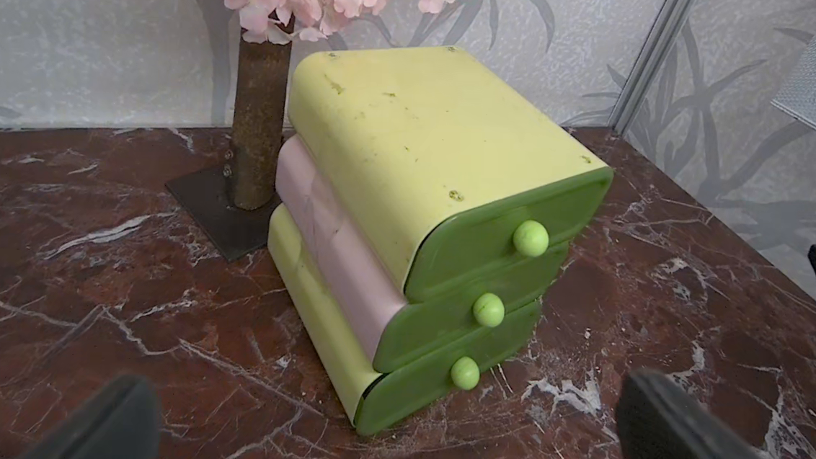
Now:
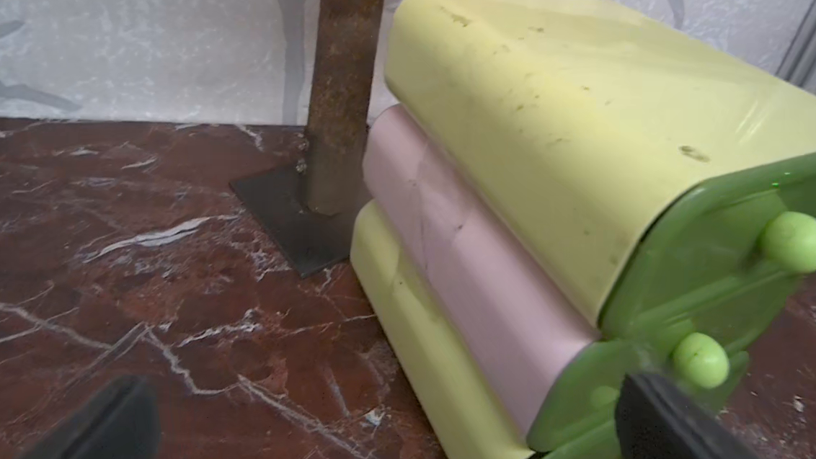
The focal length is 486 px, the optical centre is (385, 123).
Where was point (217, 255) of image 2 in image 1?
[158, 247]
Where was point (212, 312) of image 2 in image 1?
[156, 293]
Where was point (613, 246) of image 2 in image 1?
[407, 252]
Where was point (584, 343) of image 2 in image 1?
[401, 305]
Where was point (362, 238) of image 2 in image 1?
[275, 232]
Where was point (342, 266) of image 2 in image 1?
[262, 252]
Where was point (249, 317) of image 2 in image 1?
[186, 295]
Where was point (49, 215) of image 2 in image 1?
[8, 220]
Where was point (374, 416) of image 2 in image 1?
[283, 361]
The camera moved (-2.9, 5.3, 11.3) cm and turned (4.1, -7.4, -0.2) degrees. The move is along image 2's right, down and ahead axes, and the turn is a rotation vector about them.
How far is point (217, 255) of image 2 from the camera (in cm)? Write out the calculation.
Match in image 1: (158, 247)
Lens distortion: small, but non-square pixels can throw off triangulation
Depth: about 40.4 cm
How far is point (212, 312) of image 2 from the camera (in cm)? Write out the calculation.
Match in image 1: (156, 293)
Lens distortion: small, but non-square pixels can throw off triangulation
Depth: about 35.5 cm
